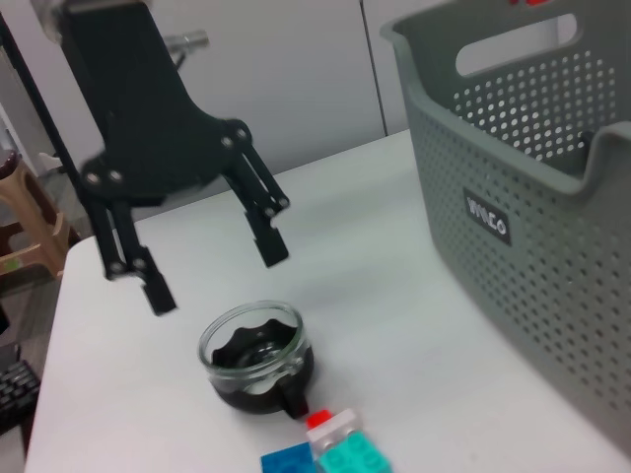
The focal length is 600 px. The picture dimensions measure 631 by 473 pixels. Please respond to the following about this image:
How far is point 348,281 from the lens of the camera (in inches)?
20.61

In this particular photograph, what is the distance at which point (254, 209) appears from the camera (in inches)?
14.77

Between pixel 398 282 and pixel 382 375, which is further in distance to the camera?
pixel 398 282

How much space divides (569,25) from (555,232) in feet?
1.839

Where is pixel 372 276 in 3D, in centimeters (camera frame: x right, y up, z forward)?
(4.4, -3.2, 52.0)

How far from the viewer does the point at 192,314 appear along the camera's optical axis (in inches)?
21.29

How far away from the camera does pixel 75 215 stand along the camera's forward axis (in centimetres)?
291.3

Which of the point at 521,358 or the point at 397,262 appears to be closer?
the point at 521,358

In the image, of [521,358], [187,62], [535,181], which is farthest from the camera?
[187,62]

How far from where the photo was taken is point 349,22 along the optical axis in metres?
0.726

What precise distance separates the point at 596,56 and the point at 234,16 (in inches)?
15.51

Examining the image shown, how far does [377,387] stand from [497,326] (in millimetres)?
96

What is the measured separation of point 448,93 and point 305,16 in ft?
0.925

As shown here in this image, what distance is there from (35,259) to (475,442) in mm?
2343

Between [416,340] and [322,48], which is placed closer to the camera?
[416,340]

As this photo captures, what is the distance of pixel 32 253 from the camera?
2.347m

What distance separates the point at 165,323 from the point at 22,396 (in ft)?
1.298

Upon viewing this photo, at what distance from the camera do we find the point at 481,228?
37.8 cm

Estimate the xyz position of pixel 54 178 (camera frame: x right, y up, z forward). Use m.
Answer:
(-1.539, 0.352, 3.479)

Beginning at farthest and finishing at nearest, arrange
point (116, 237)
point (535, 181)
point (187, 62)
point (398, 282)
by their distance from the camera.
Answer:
1. point (187, 62)
2. point (398, 282)
3. point (116, 237)
4. point (535, 181)

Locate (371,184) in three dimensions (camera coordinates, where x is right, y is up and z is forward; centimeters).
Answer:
(5.6, 6.2, 67.6)

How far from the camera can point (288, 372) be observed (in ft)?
1.273

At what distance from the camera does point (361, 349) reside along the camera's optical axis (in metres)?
0.443
